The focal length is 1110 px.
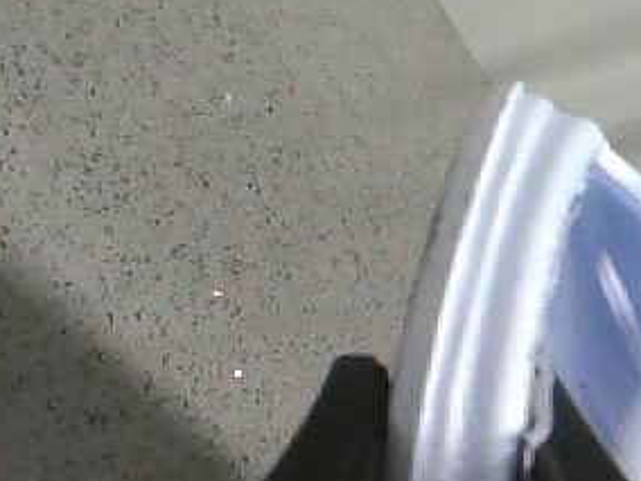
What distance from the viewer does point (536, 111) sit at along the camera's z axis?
0.113m

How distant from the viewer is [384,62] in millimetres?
569

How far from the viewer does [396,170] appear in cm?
54.8

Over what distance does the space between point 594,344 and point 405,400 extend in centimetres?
7.3

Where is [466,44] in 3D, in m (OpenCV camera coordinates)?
(0.093, -0.126, 0.701)

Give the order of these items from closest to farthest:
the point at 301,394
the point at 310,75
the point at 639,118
the point at 301,394, the point at 310,75, the point at 639,118

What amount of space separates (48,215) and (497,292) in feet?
0.796

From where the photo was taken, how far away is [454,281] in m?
0.100

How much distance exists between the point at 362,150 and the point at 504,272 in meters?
0.421

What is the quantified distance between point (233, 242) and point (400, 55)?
0.744 ft

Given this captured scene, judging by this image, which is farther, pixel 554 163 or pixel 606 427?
pixel 606 427

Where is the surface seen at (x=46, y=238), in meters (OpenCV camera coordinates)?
(-0.075, -0.001, 0.321)

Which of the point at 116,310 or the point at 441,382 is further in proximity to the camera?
the point at 116,310

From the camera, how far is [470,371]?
0.096 m

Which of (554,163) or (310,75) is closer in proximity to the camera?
(554,163)

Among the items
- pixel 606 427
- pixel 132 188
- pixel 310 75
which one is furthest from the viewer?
pixel 310 75

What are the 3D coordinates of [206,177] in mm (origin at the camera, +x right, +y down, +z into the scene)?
(-40, -23, 399)

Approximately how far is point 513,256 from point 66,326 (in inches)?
9.27

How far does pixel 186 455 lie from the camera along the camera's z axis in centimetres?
35.2

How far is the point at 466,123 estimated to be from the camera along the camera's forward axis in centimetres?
65.8

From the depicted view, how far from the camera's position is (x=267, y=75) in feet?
1.492

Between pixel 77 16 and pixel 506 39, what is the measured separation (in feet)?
1.334

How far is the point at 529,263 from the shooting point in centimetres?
10.2
